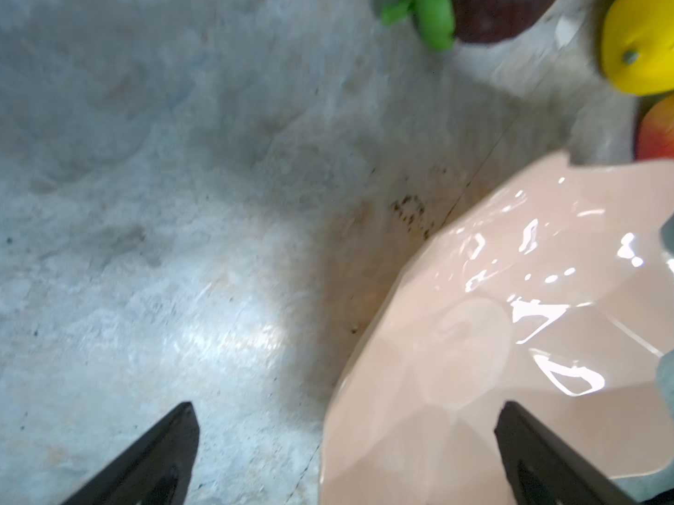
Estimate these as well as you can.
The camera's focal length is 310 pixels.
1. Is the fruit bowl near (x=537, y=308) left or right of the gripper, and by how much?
Right by 0.128 m.
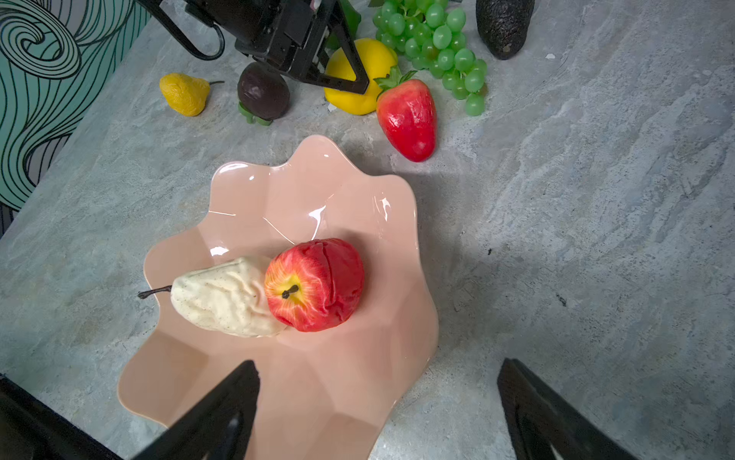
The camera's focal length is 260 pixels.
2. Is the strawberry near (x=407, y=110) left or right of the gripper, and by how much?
Right by 0.031 m.
